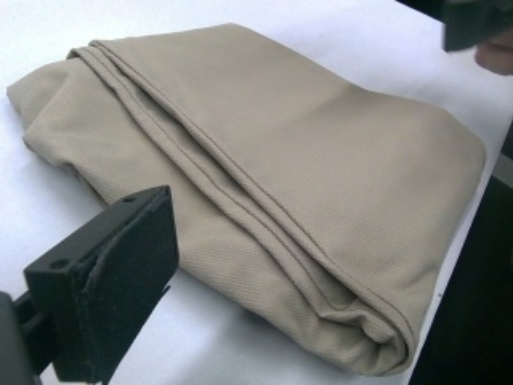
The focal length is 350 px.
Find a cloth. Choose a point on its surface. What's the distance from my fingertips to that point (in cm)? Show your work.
Where the fingertips would meet: pixel (338, 198), depth ~ 11.2 cm
Cloth: pixel (305, 161), depth ~ 18.8 cm
Ahead = object depth - fingertip depth = 18.8 - 11.2 = 7.6 cm
Right of the fingertips ~ -1.1 cm
Down from the fingertips ~ -1.9 cm
Distance = sqrt(ahead**2 + right**2 + down**2) = sqrt(7.6**2 + (-1.1)**2 + (-1.9)**2) = 7.9 cm
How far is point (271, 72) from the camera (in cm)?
24.7
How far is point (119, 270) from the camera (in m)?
0.066
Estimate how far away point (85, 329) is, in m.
0.057
